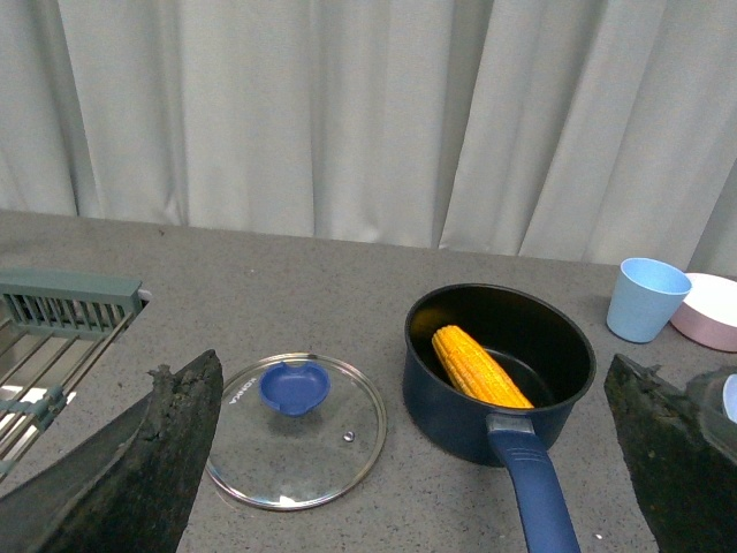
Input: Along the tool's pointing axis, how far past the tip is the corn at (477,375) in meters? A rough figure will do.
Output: 0.23
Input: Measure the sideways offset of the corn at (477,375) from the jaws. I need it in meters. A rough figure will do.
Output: right 0.09
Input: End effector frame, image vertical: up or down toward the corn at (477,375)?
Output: down
